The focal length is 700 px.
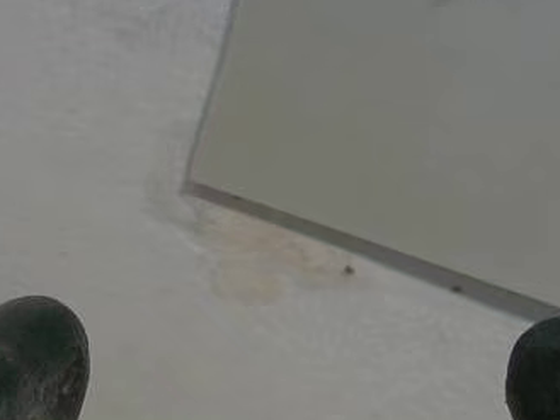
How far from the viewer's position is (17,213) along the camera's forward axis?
0.383 meters

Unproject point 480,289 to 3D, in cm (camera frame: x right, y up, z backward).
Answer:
(9.8, -4.0, -34.0)

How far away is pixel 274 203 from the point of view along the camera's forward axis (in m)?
0.350

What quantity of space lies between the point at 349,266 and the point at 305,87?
0.091 meters

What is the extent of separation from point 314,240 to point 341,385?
82 mm

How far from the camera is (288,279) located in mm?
359

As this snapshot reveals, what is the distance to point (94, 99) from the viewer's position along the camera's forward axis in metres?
0.358

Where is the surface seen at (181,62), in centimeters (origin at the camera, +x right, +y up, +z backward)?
(-4.9, 7.1, -34.4)

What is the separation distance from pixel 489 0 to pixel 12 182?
0.258 m

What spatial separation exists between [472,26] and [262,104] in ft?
0.328

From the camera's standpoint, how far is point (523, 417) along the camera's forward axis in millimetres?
99

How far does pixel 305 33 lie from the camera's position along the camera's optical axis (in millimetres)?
328

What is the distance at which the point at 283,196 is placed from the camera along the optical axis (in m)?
0.348

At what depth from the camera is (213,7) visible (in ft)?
1.101

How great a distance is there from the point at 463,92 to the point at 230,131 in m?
0.111

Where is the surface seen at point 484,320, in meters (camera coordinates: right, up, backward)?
(0.101, -0.056, -0.343)

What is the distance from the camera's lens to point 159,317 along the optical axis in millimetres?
379

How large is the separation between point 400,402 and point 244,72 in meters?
0.188
